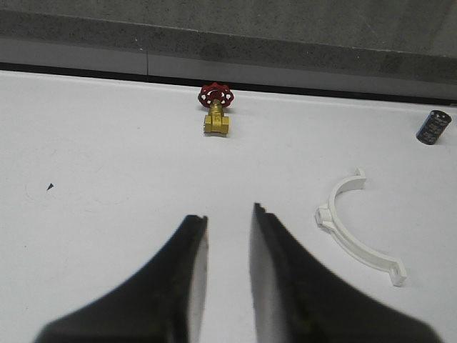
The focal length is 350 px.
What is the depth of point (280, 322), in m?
0.078
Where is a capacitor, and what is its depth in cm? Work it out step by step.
Position in the image: (438, 119)
Endpoints: (422, 142), (443, 112)
Size in the image = √((443 - 422)² + (142 - 112)²) = 37 px
Actual size ≈ 5.2 cm
Distance = focal length × actual size / size in the image = 350 × 5.2 / 37 = 49.2 cm
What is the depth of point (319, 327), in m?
0.060
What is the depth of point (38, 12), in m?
0.484
